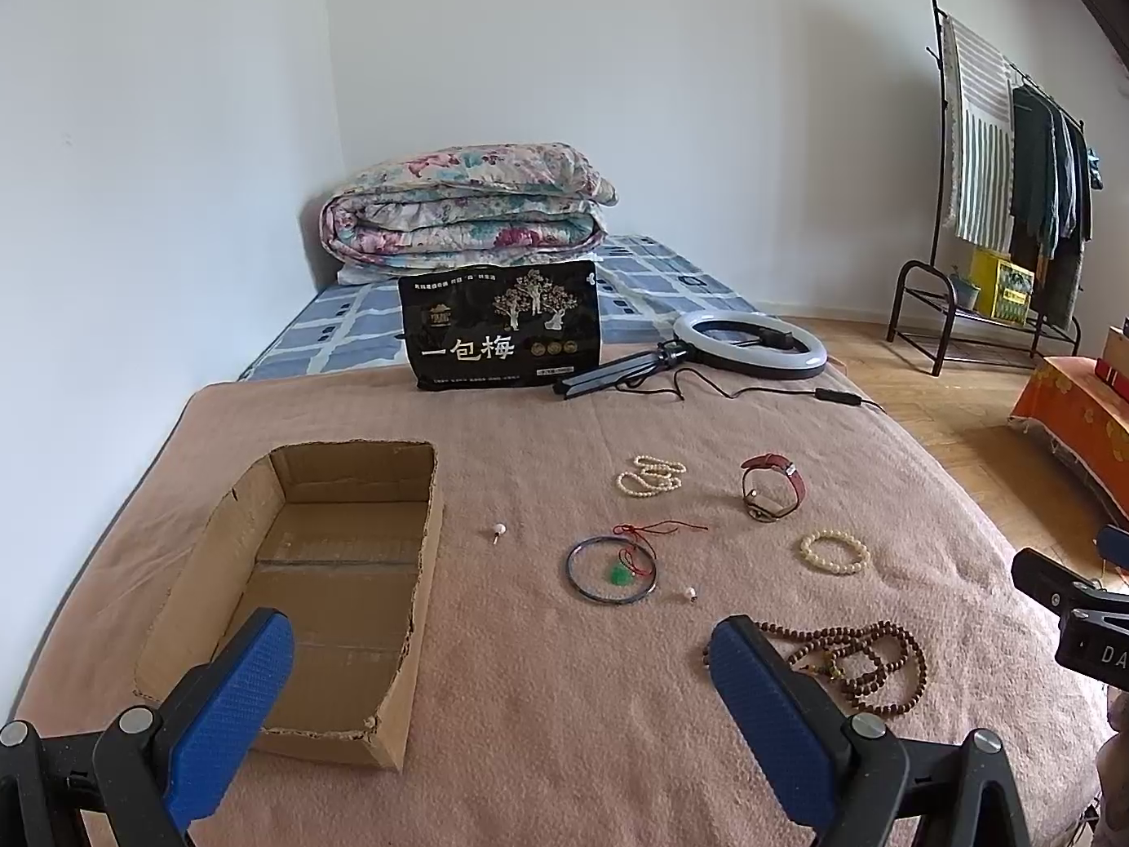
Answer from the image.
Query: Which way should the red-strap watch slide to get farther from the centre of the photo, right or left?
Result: right
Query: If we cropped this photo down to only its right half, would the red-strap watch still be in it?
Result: yes
